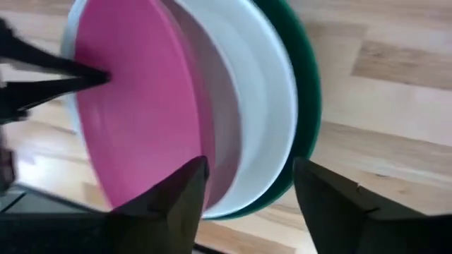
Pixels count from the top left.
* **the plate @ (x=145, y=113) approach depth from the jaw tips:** 10.1 cm
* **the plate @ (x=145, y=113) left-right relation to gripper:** left
